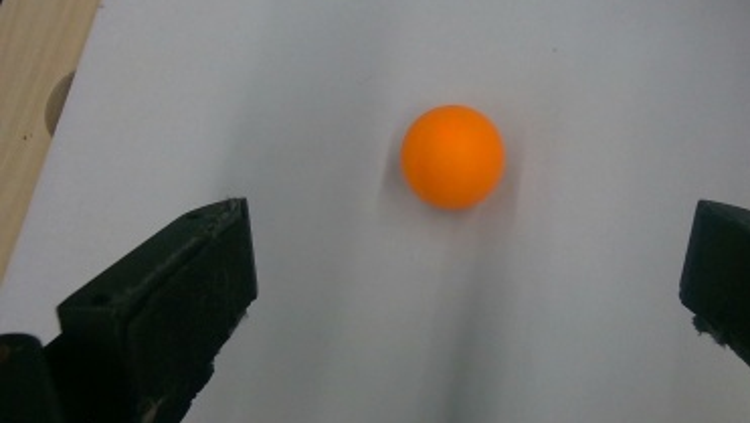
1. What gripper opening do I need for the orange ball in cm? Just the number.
4
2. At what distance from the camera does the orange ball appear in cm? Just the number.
16
